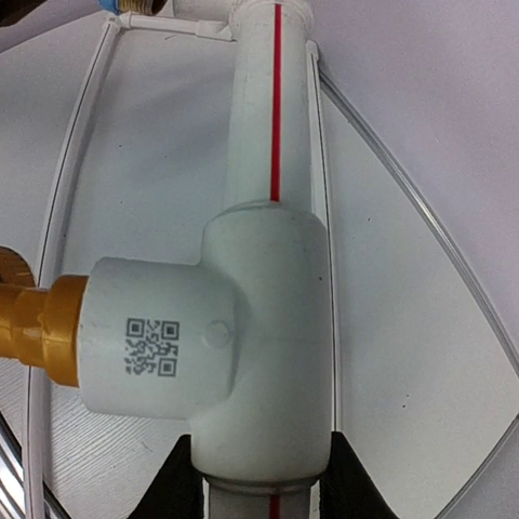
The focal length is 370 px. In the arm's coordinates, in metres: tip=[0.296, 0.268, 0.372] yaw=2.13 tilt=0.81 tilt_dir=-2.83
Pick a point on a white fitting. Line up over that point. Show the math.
White fitting: at (252, 21)
Where the gripper would land: (270, 447)
Error right in the picture ~ -0.011 m
Error up in the picture ~ 0.131 m
Picture right, in the arm's axes = (cos(yaw), sin(yaw)) = (cos(2.13), sin(2.13)) = (-0.531, 0.848)
Picture up, in the arm's axes = (-sin(yaw), cos(yaw)) = (-0.848, -0.531)
Move = error right * picture right + error up * picture up = -0.011 * (-0.531, 0.848) + 0.131 * (-0.848, -0.531) = (-0.105, -0.079) m
Goal = tip + move = (0.296, 0.268) + (-0.105, -0.079) = (0.191, 0.189) m
Length of the move = sqrt((-0.105)**2 + (-0.079)**2) = 0.131 m
Lined up before the move (within 0.02 m)? 0.131 >= 0.02, so no
